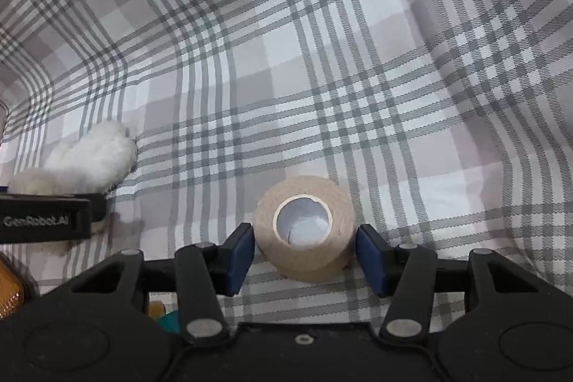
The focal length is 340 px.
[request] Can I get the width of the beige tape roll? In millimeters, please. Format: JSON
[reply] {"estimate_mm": 40}
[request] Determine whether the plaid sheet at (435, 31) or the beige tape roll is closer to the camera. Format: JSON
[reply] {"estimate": "beige tape roll"}
